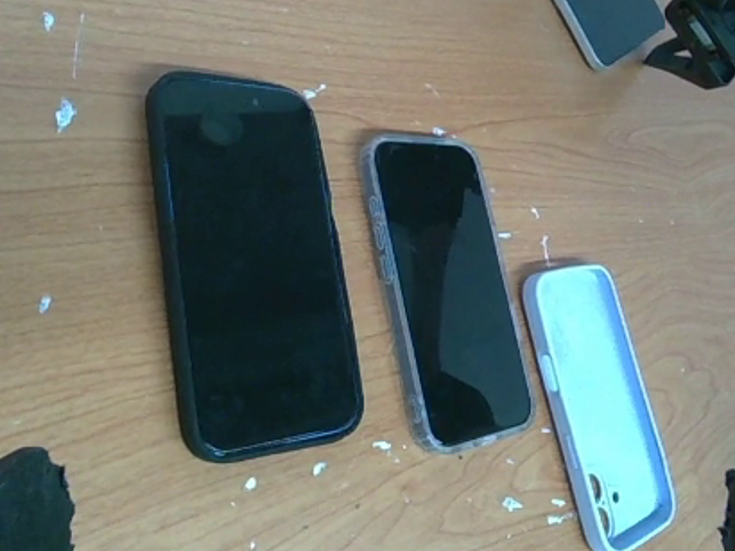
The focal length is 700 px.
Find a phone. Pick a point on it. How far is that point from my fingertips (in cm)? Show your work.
Where the fingertips would meet: at (396, 490), depth ~ 9.5 cm
Phone: at (262, 347), depth ~ 26.8 cm
Forward = object depth - fingertip depth = 26.8 - 9.5 = 17.3 cm
Right of the fingertips ~ -4.9 cm
Down from the fingertips ~ 0.9 cm
Total distance = sqrt(forward**2 + right**2 + down**2) = sqrt(17.3**2 + (-4.9)**2 + 0.9**2) = 18.0 cm
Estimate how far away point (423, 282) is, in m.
0.330
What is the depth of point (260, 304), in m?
0.273
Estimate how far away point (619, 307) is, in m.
0.423
